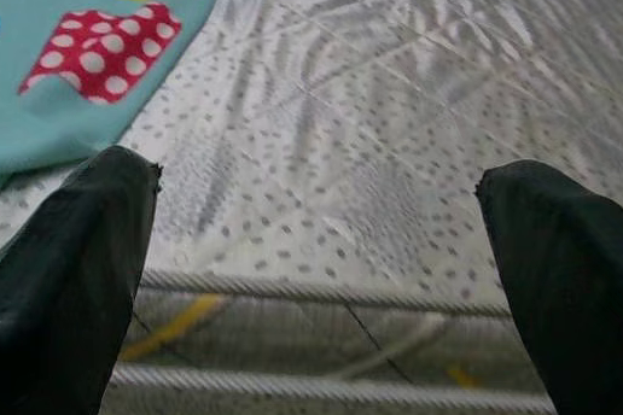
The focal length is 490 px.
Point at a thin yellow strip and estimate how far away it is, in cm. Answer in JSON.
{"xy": [204, 303], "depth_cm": 30.2}
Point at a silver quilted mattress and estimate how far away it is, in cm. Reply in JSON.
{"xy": [419, 28], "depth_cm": 58.1}
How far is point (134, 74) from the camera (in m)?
0.431
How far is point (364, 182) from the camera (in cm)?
38.7
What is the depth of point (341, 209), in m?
0.364
